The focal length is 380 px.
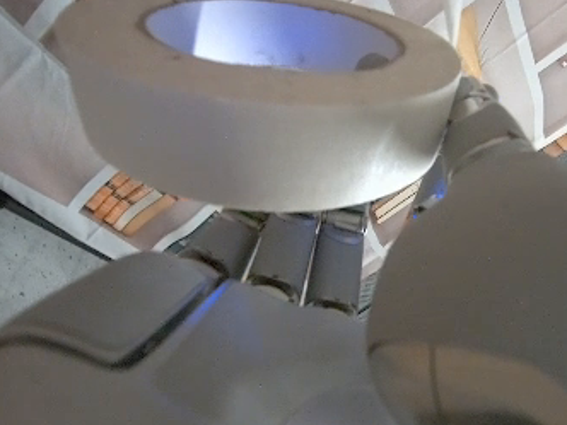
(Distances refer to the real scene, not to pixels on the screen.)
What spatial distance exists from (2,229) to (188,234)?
31.8 cm

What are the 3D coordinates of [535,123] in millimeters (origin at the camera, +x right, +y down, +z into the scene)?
(448, -147, 607)

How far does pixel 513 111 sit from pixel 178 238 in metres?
0.61

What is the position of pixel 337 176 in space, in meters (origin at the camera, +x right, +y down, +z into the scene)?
(0.013, -0.008, 0.089)

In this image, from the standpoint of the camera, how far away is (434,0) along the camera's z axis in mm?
492

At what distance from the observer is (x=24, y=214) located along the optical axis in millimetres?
648

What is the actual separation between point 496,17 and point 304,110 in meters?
0.57

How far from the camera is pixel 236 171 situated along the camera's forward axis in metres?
0.09

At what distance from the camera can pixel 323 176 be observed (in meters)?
0.09

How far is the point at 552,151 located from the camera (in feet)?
2.12

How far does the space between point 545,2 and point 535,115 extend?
6.83 inches

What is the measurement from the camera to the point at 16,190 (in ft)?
2.03

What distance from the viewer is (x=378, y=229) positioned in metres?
0.73

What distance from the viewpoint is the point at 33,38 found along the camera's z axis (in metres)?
0.51

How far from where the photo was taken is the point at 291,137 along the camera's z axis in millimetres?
83

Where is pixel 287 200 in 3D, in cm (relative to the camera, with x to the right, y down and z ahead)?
(0.2, -0.3, 9.1)
